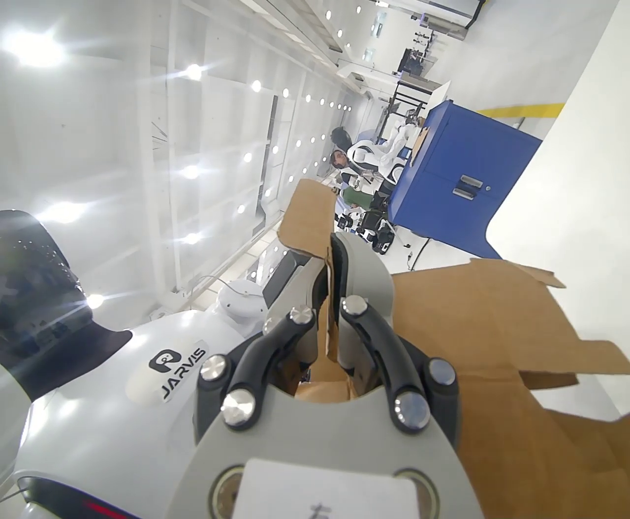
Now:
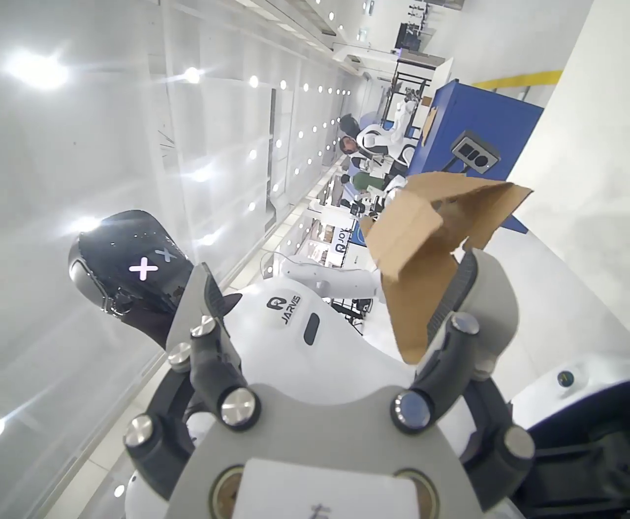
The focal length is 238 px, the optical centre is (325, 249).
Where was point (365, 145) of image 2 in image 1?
[355, 160]
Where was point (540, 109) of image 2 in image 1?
[538, 141]
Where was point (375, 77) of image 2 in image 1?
[376, 97]
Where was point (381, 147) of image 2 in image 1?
[372, 165]
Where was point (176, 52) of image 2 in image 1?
[181, 48]
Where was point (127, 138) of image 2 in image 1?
[115, 126]
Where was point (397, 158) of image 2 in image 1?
[387, 177]
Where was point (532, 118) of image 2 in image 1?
[529, 149]
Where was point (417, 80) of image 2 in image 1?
[414, 102]
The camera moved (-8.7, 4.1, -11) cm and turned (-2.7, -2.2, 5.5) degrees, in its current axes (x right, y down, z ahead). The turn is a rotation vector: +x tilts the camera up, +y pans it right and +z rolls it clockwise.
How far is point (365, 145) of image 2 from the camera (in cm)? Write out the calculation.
In image 1: (355, 160)
Lens distortion: small
With the camera's turn undone = (355, 160) rotated by (2.7, 2.2, -5.5) degrees = (356, 144)
Shift in x = 356 - 365 = -9 px, too small to triangulate
Depth by eye ≈ 218.8 cm
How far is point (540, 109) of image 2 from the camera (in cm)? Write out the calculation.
In image 1: (538, 141)
Lens distortion: too large to triangulate
Depth by eye ≈ 105.1 cm
